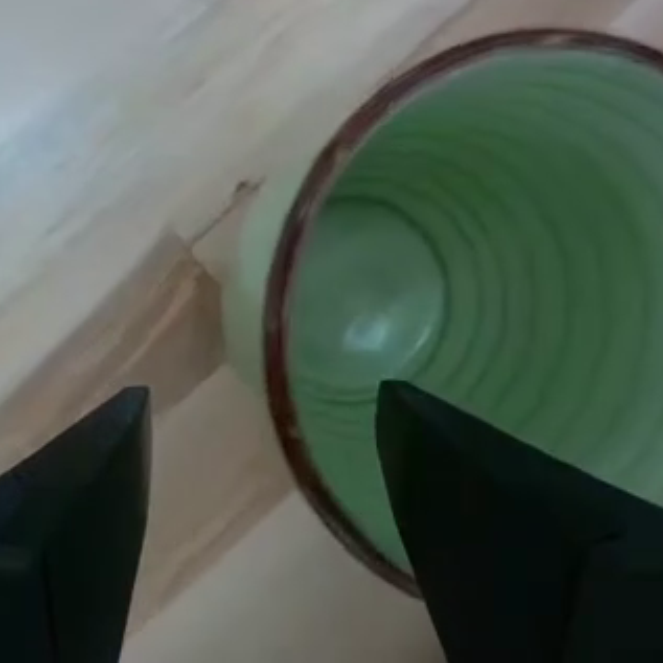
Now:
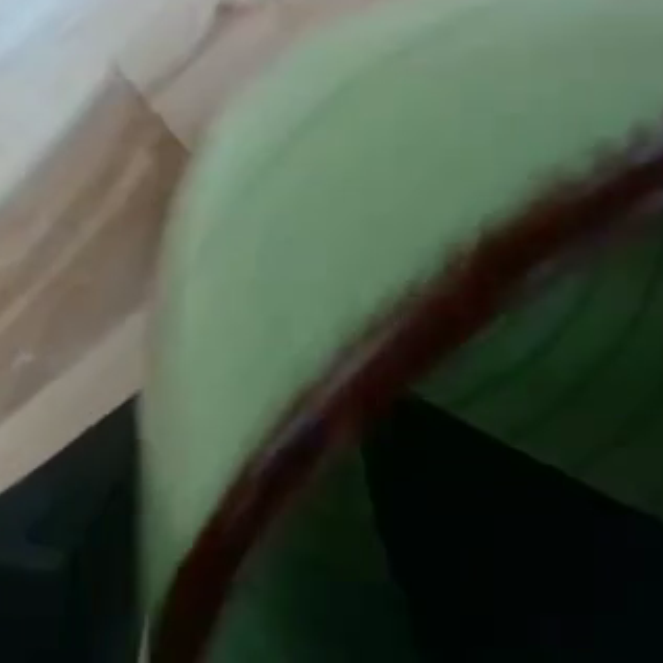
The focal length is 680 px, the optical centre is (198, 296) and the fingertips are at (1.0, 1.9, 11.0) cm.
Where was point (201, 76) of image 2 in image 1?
[224, 231]
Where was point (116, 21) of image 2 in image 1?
[168, 196]
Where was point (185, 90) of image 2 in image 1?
[213, 243]
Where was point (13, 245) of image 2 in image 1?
[95, 351]
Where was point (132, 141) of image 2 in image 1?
[181, 274]
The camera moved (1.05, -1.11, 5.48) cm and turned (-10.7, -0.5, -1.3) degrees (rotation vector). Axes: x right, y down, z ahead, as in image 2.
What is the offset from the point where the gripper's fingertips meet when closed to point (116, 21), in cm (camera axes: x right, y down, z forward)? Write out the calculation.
Match in image 1: (168, 196)
Lens distortion: small
Corrected for the turn = (168, 196) rotated by (10.7, 0.5, 1.3) degrees = (177, 60)
Parallax in x = 177 - 116 = 61 px
Pixels from centre = 177 - 198 = -21 px
Depth = (focal length · move right - pixels from centre · move ahead) / parallax = (680 · 1.05 - (-21) · 5.48) / 61 = (714 - (-115.08)) / 61 = 829.08 / 61 = 13.6 cm
Right of the camera = (x - centre x) · depth / focal length = (116 - 198) · 13.6 / 680 = -1.6 cm
Down from the camera = (y - centre y) · depth / focal length = (21 - 296) · 13.6 / 680 = -5.5 cm
Offset = (right, down, depth) - fingertips = (-1.6, -5.5, 13.6) - (1.0, 1.9, 11.0) = (-2.6, -7.4, 2.6) cm
If I closed now, would that point be between the fingertips? no
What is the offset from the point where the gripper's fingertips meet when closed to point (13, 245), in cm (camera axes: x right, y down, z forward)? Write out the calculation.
Match in image 1: (95, 351)
Lens distortion: small
Corrected for the turn = (95, 351) rotated by (10.7, 0.5, 1.3) degrees = (101, 221)
Parallax in x = 101 - 13 = 88 px
Pixels from centre = 101 - 198 = -97 px
Depth = (focal length · move right - pixels from centre · move ahead) / parallax = (680 · 1.05 - (-97) · 5.48) / 88 = (714 - (-531.56)) / 88 = 1245.56 / 88 = 14.2 cm
Right of the camera = (x - centre x) · depth / focal length = (13 - 198) · 14.2 / 680 = -3.9 cm
Down from the camera = (y - centre y) · depth / focal length = (245 - 296) · 14.2 / 680 = -1.1 cm
Offset = (right, down, depth) - fingertips = (-3.9, -1.1, 14.2) - (1.0, 1.9, 11.0) = (-4.9, -3.0, 3.2) cm
If I closed now, would that point be between the fingertips? no
